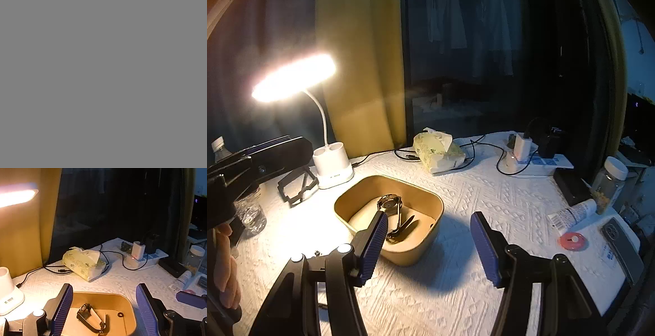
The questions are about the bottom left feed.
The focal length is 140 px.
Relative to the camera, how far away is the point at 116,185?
1132 millimetres

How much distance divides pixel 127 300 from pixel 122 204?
983mm

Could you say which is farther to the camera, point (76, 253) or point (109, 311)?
point (76, 253)

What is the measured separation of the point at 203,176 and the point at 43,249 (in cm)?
209.8

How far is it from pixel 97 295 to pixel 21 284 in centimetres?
23.2

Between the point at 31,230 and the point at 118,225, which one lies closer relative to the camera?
the point at 31,230

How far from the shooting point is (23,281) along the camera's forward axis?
37.3 cm

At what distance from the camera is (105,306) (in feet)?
1.031

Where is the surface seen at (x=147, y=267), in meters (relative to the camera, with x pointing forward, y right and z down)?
(0.518, 0.171, 0.060)

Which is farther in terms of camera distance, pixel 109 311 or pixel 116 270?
pixel 116 270

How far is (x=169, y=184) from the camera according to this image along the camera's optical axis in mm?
857

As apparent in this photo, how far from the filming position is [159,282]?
1.424ft

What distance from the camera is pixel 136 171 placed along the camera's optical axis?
3.134 ft

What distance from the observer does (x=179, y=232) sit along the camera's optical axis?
36.22 inches

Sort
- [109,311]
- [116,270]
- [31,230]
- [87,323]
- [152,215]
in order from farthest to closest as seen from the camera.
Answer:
1. [152,215]
2. [116,270]
3. [31,230]
4. [109,311]
5. [87,323]

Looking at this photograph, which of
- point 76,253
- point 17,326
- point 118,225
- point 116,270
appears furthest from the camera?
point 118,225

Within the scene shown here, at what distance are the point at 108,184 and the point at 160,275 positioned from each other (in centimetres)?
98.2

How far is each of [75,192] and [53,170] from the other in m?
0.640

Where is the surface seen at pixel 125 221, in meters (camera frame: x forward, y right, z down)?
(1.136, 0.181, -0.258)

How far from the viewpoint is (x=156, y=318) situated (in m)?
0.075

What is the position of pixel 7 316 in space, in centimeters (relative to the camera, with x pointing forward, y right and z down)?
(25.1, -23.0, 15.5)

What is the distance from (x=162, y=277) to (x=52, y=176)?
47.5cm

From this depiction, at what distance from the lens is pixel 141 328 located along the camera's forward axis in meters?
0.277
